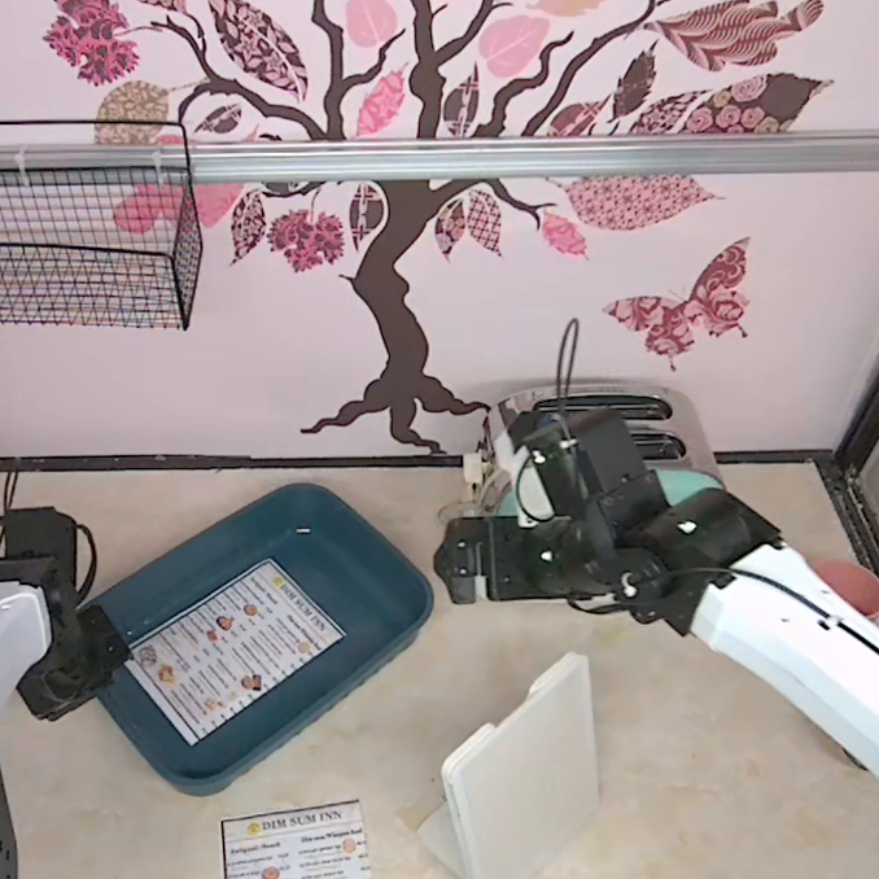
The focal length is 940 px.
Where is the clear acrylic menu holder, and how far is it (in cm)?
(520, 791), 76.6 cm
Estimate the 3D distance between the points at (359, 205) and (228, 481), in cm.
39.9
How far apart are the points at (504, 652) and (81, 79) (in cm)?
72.2
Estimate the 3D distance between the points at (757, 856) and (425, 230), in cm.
73.5
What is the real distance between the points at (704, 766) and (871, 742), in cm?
49.0
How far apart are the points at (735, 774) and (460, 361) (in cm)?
58.0
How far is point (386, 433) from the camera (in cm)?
124.4
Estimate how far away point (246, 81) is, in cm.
90.3
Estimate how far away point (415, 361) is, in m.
1.18
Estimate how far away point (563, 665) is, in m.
0.80
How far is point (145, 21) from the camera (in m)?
0.86
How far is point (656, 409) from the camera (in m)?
1.05
